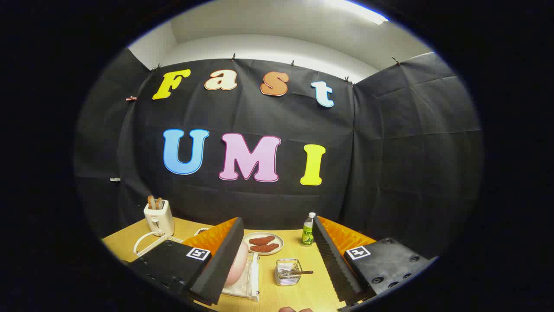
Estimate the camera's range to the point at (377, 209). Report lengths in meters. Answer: ~0.734 m
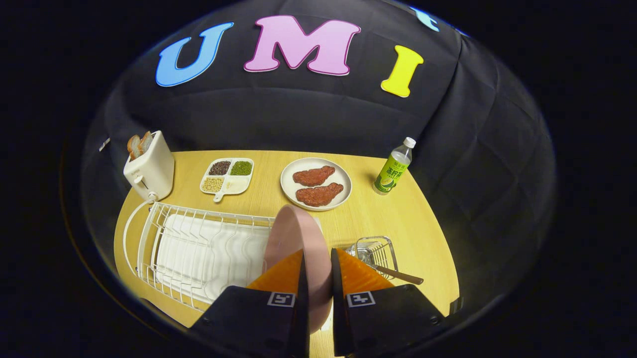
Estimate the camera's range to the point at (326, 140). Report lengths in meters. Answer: ~0.655 m
